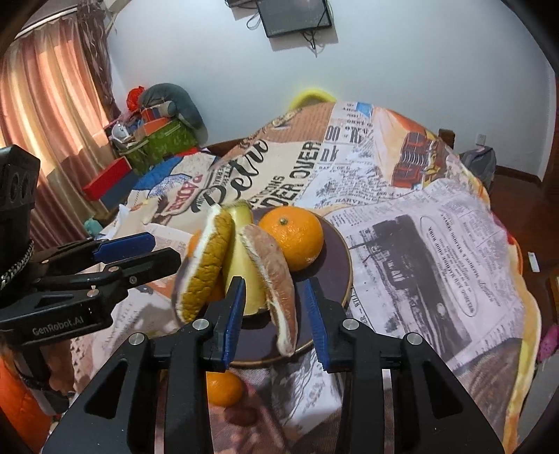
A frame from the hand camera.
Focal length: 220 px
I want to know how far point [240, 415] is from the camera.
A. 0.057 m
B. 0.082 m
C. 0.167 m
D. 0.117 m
D.

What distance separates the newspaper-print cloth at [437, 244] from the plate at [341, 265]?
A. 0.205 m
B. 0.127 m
B.

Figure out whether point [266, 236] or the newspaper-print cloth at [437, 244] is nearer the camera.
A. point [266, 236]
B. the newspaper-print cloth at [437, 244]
A.

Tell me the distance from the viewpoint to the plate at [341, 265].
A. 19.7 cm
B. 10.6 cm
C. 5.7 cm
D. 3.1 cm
A.

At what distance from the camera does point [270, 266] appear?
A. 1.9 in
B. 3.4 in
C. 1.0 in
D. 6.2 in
D.

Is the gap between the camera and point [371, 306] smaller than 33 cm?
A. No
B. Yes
B.

